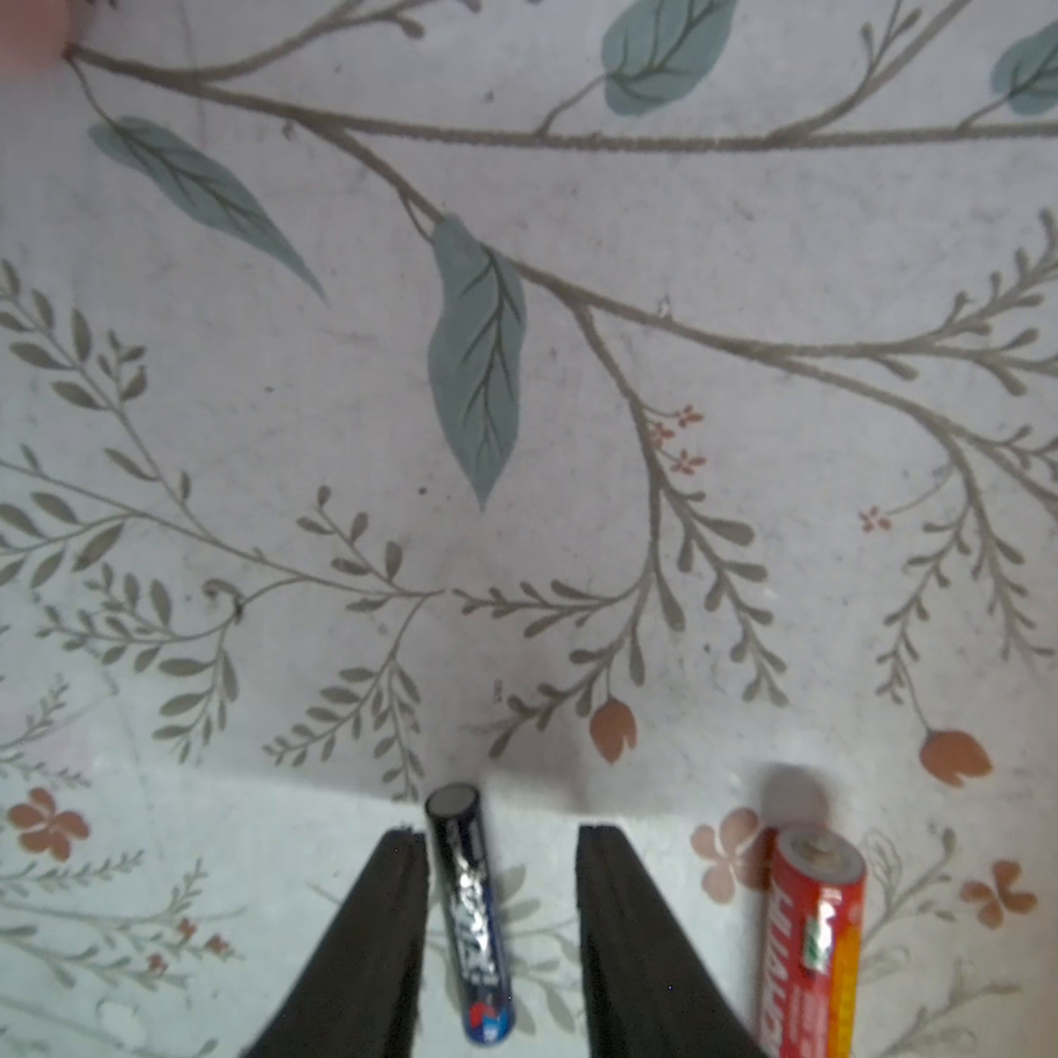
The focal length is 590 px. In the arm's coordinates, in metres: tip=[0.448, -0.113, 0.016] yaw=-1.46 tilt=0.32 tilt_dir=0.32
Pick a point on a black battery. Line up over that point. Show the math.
Black battery: pixel (466, 915)
Spot straight below the gripper: (523, 812)
Error right in the image ≈ -0.004 m
Error up in the image ≈ 0.007 m, after correcting for the viewing angle (in raw pixels, the point is below the landing spot)
Image right, in the arm's axes = (cos(yaw), sin(yaw)) = (cos(-1.46), sin(-1.46)) = (0.111, -0.994)
Image up, in the arm's axes = (-sin(yaw), cos(yaw)) = (0.994, 0.111)
Move = error right × image right + error up × image up = -0.004 × (0.111, -0.994) + 0.007 × (0.994, 0.111) = (0.007, 0.005) m
New position = tip + move = (0.448, -0.113) + (0.007, 0.005) = (0.455, -0.108) m
Length of the move = √(0.007² + 0.005²) = 0.009 m
Lined up before the move (within 0.02 m)? 0.009 < 0.02, so yes
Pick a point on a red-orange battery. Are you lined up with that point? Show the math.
Red-orange battery: pixel (813, 942)
Spot straight below the gripper: (523, 812)
Error right in the image ≈ 0.048 m
Error up in the image ≈ -0.013 m
Image right, in the arm's axes = (cos(yaw), sin(yaw)) = (cos(-1.46), sin(-1.46)) = (0.111, -0.994)
Image up, in the arm's axes = (-sin(yaw), cos(yaw)) = (0.994, 0.111)
Move = error right × image right + error up × image up = 0.048 × (0.111, -0.994) + (-0.013) × (0.994, 0.111) = (-0.008, -0.049) m
New position = tip + move = (0.448, -0.113) + (-0.008, -0.049) = (0.440, -0.162) m
Length of the move = √((-0.008)² + (-0.049)²) = 0.050 m
Lined up (within 0.02 m)? 0.050 ≥ 0.02, so no
